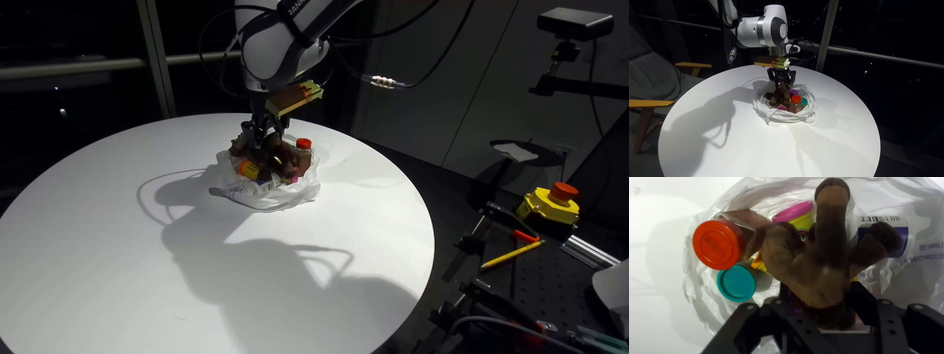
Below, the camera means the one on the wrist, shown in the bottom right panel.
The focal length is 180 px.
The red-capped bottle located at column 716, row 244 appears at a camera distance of 6.0 inches.
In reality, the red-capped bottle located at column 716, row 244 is 2.1 inches wide.
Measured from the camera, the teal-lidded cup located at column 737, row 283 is 8.7 inches away.
